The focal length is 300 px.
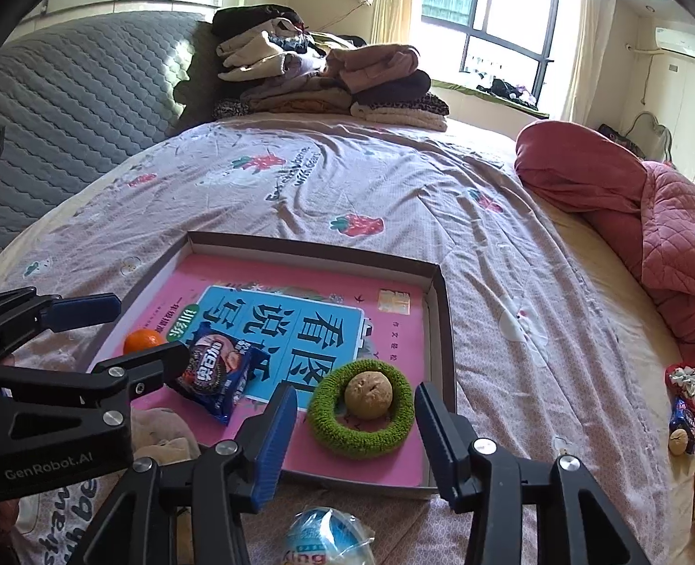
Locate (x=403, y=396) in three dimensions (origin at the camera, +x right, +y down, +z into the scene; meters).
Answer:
(0.039, 0.078, 0.192)

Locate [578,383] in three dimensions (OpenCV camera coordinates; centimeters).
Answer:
(23.4, 9.6, 22.1)

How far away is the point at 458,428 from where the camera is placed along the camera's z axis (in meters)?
0.085

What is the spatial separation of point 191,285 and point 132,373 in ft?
0.725

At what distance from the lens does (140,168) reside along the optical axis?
0.556 meters

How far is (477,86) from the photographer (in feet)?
7.295

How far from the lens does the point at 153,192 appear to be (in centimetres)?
46.1

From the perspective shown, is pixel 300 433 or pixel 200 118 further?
pixel 200 118

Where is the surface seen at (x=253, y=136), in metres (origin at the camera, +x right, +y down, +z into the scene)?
(-0.248, -0.391, 0.697)

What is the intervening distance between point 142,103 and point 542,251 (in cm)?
118.5

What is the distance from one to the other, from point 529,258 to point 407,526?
0.397 meters

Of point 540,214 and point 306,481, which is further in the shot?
point 540,214

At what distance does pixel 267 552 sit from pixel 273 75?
1.341m

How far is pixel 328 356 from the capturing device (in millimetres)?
240

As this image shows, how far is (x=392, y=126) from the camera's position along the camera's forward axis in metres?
0.977

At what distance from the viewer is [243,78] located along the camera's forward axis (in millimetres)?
961

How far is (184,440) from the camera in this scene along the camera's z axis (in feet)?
0.400

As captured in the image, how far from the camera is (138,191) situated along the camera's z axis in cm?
46.9

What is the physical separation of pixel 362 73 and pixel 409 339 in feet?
3.566

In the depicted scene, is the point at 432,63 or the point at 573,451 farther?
the point at 432,63

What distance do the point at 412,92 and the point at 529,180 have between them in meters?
0.599

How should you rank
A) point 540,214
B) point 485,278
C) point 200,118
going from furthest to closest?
point 200,118 → point 540,214 → point 485,278

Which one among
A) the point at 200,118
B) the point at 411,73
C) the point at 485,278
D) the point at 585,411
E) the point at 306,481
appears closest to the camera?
the point at 306,481
